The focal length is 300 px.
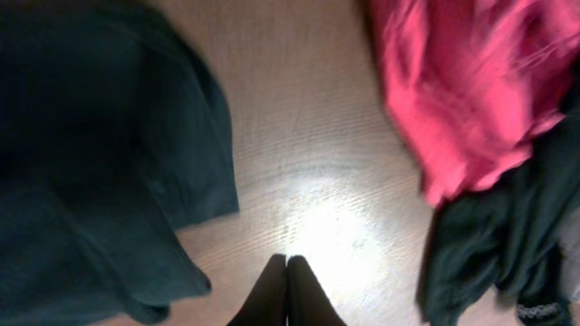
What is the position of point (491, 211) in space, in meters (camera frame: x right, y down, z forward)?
(0.153, 0.037, 0.218)

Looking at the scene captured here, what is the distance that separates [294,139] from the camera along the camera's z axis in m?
0.175

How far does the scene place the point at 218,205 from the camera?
0.153 metres

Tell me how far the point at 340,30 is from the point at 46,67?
0.143m

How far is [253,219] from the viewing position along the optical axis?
0.176 metres

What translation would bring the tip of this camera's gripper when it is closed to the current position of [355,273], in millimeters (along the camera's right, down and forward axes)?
(51, 49, 124)

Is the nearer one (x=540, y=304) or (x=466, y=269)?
(x=466, y=269)

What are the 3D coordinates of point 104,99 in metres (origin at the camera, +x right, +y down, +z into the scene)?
(-0.073, -0.025, 0.117)

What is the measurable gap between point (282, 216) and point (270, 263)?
0.330ft

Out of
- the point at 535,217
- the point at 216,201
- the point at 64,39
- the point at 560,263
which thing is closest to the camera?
the point at 64,39

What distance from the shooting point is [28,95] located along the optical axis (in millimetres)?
111

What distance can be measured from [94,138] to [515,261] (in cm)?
32.0

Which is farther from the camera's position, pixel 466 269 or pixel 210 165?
pixel 466 269

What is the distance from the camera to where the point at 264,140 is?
168mm

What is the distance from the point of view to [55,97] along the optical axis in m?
0.113

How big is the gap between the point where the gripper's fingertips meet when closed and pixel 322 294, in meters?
0.031

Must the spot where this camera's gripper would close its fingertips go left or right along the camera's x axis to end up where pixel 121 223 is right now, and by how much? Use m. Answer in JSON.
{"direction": "left", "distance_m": 0.064}

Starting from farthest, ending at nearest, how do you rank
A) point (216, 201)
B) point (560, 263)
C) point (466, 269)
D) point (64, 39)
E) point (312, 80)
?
point (560, 263) → point (466, 269) → point (312, 80) → point (216, 201) → point (64, 39)

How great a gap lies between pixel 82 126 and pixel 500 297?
38.9 centimetres

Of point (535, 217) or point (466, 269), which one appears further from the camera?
point (466, 269)

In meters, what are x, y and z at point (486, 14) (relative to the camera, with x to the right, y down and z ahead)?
(0.096, -0.071, 0.140)

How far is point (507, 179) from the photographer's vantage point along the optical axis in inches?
8.00

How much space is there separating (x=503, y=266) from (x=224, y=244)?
0.808 ft

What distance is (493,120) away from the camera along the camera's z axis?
0.173 meters

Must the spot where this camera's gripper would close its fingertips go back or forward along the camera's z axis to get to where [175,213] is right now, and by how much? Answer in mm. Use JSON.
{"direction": "forward", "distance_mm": 43}

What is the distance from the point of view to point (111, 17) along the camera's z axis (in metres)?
0.117

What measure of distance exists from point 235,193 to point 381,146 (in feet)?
0.346
